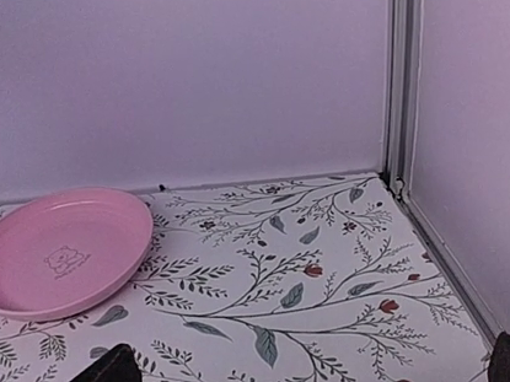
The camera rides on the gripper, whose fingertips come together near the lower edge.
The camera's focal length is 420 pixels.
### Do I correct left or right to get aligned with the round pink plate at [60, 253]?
left

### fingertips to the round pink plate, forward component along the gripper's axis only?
~21.7 cm

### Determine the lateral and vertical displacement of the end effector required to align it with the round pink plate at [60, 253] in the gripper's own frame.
24.7 cm left and 15.0 cm down

